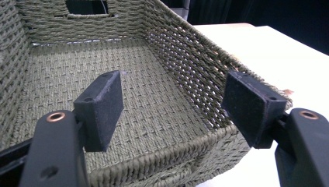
more distant of the green basket at x=132, y=96 / point x=216, y=83 - The green basket at x=132, y=96
sensor-to-point x=174, y=40 distance - 29.9 cm
point x=296, y=41 camera distance - 61.6 cm
point x=16, y=150 z distance from camera - 6.1 cm
